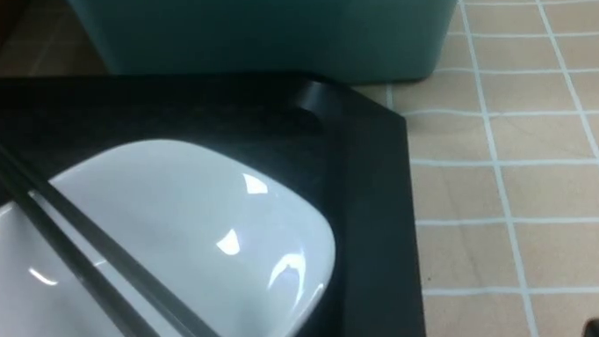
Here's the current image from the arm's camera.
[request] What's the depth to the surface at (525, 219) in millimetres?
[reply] 343
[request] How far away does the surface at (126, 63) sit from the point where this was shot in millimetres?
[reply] 425
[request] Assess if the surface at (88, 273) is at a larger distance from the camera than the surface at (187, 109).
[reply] no
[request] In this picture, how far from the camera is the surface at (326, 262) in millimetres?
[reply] 278
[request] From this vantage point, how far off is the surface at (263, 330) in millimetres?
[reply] 277
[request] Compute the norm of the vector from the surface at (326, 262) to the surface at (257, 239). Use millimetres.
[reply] 38
